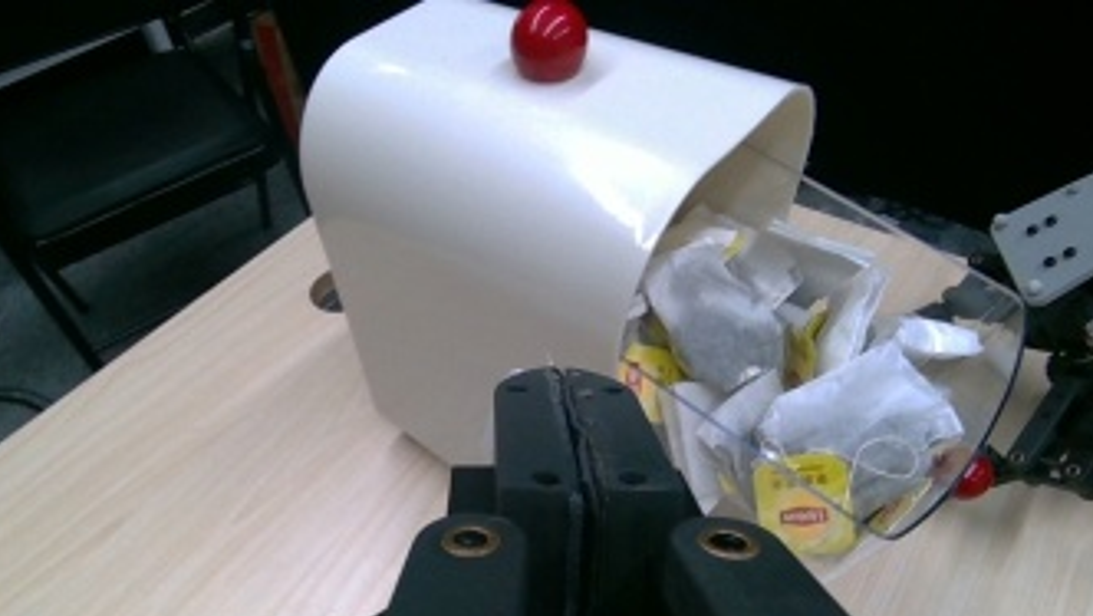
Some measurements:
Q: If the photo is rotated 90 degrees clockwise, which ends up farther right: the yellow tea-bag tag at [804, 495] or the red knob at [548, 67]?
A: the red knob
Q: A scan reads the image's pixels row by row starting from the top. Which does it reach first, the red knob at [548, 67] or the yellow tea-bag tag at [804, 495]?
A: the red knob
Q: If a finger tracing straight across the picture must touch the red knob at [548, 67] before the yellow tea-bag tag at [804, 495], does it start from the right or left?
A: left
